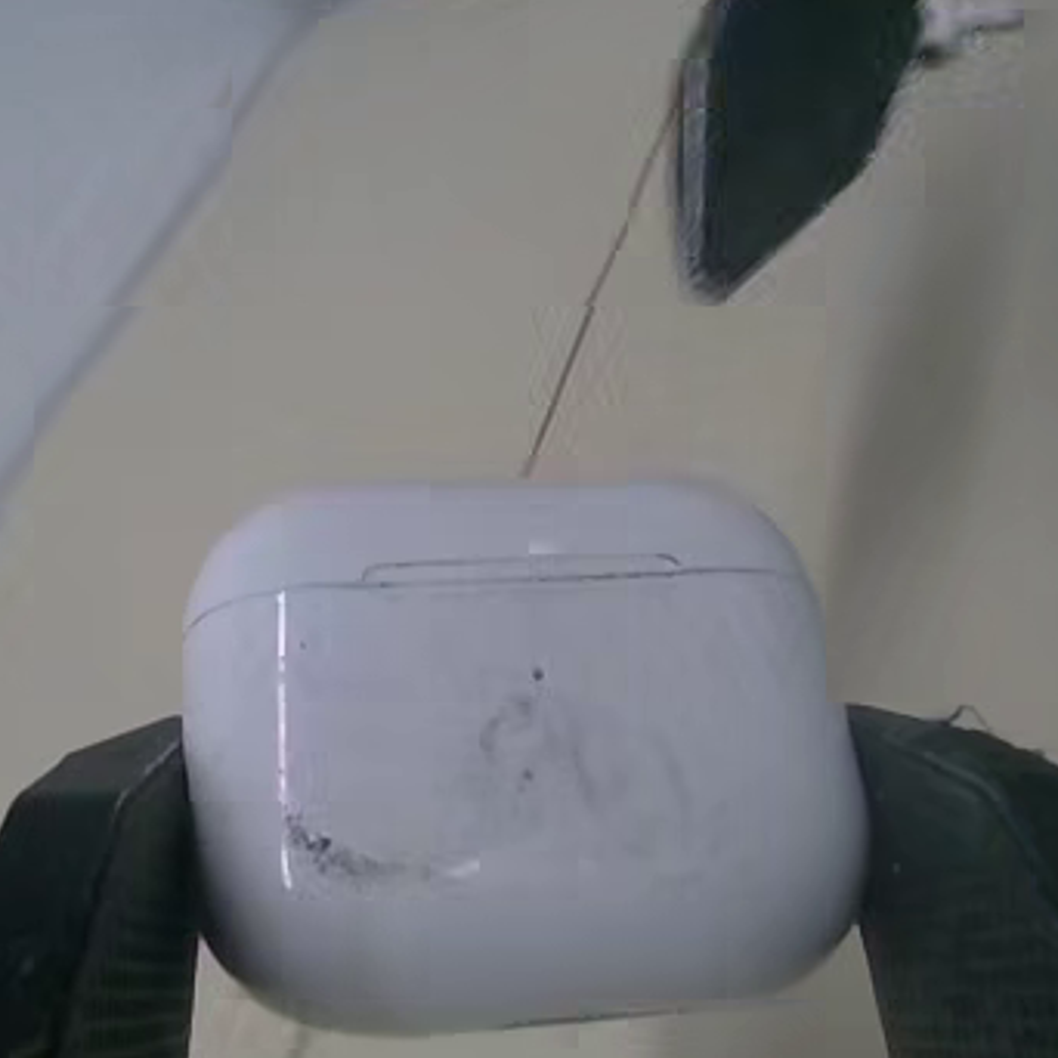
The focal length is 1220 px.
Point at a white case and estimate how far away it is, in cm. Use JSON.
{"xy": [527, 747], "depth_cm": 8.3}
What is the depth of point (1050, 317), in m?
0.244
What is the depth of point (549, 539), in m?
0.091
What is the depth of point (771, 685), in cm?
8.8
